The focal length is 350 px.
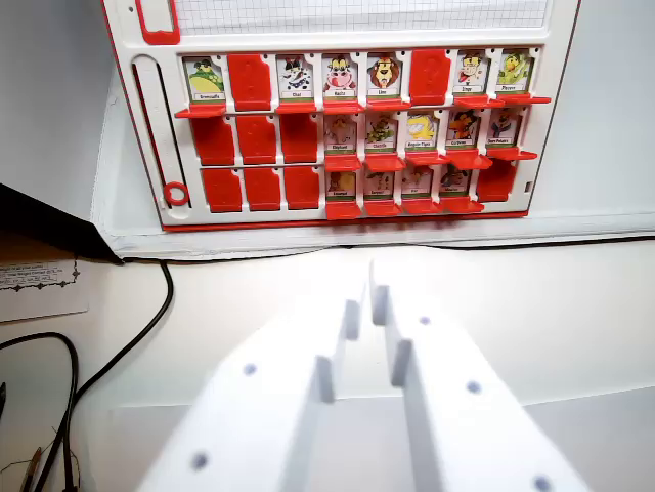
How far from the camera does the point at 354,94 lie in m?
0.262

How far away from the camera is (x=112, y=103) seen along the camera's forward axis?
0.345 m

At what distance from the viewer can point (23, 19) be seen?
0.232 m

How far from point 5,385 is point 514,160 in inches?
16.30

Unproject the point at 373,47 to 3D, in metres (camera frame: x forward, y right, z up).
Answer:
(0.240, 0.030, 0.125)

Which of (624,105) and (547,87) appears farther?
(624,105)

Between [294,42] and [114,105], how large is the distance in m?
0.212

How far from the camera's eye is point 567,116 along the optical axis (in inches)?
11.51

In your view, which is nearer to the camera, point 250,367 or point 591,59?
point 250,367

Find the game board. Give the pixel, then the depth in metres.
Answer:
(154, 123), 0.259 metres

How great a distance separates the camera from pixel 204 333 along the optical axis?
28.3cm

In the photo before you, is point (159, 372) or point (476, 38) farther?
point (159, 372)

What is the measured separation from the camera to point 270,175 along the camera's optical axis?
28.1cm

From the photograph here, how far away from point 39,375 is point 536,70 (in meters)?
0.428

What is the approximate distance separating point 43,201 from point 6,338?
12.4cm

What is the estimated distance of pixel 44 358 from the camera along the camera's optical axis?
0.270m

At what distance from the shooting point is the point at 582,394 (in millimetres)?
271

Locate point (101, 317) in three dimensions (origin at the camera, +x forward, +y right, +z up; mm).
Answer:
(287, -183, -68)
